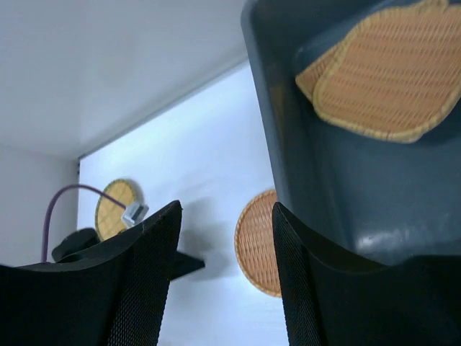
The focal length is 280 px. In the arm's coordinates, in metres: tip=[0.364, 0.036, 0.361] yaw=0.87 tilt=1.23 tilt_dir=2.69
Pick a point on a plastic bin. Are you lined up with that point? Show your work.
Plastic bin: pixel (383, 198)
Spot straight below the gripper: (363, 236)
Error right in the picture ≈ 0.033 m
Error up in the picture ≈ 0.053 m
Picture right, in the arm's axes = (cos(yaw), sin(yaw)) = (cos(0.87), sin(0.87)) = (0.645, 0.764)
Picture up, in the arm's axes = (-sin(yaw), cos(yaw)) = (-0.764, 0.645)
Move = error right · picture right + error up · picture up = 0.033 · (0.645, 0.764) + 0.053 · (-0.764, 0.645) = (-0.019, 0.059) m
Goal = tip + move = (0.364, 0.036) + (-0.019, 0.059) = (0.345, 0.095) m
Length of the move = √((-0.019)² + 0.059²) = 0.062 m
Lined up (within 0.02 m)? 0.062 ≥ 0.02, so no
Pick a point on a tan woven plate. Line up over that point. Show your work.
Tan woven plate: pixel (253, 241)
Spot straight below the gripper: (363, 236)
Error right in the picture ≈ -0.184 m
Error up in the picture ≈ -0.005 m
Picture right, in the arm's axes = (cos(yaw), sin(yaw)) = (cos(0.87), sin(0.87)) = (0.645, 0.764)
Picture up, in the arm's axes = (-sin(yaw), cos(yaw)) = (-0.764, 0.645)
Move = error right · picture right + error up · picture up = -0.184 · (0.645, 0.764) + (-0.005) · (-0.764, 0.645) = (-0.115, -0.144) m
Goal = tip + move = (0.364, 0.036) + (-0.115, -0.144) = (0.249, -0.108) m
Length of the move = √((-0.115)² + (-0.144)²) = 0.184 m
Already lined up (within 0.02 m)? 0.184 ≥ 0.02, so no
